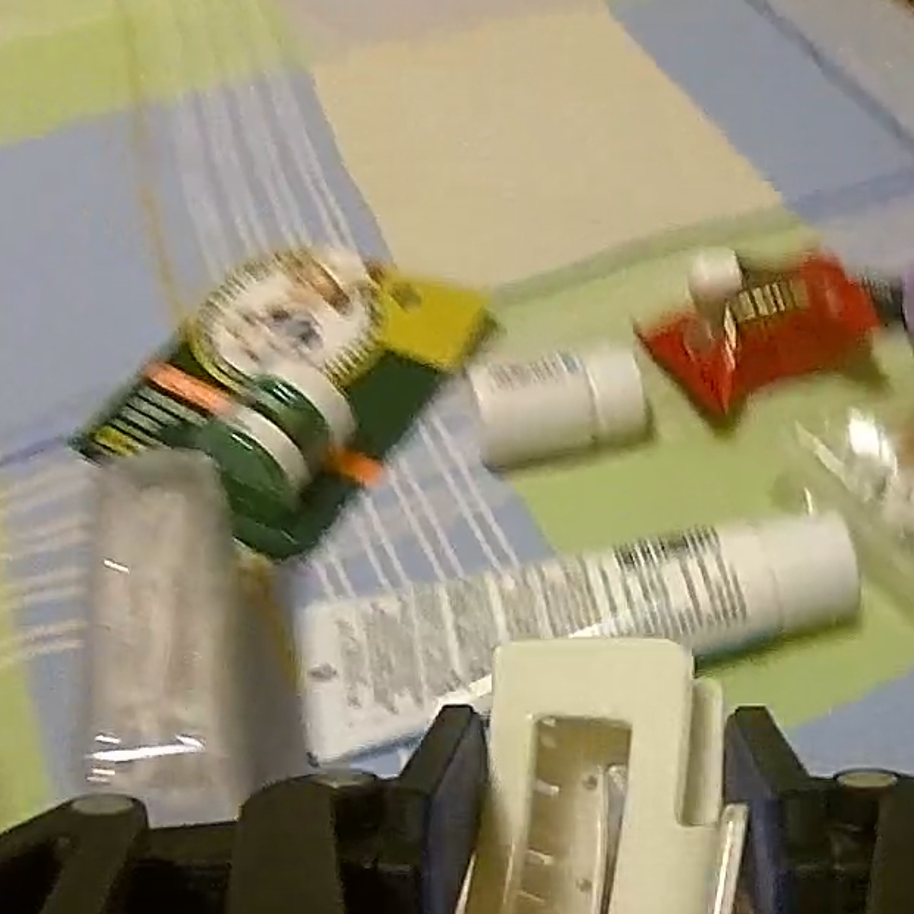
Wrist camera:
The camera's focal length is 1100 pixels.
Query: If the small white bottle located at (571,399) is dragged toward the white tube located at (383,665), which side of the small white bottle located at (571,399) trails, right or left?
1) right
2) left
Result: 1)
Query: If a flashlight at the white tube were aimed straight at the small white bottle located at (571,399), which way across the photo would its beam point, left or right?
1) right
2) left
Result: 1)
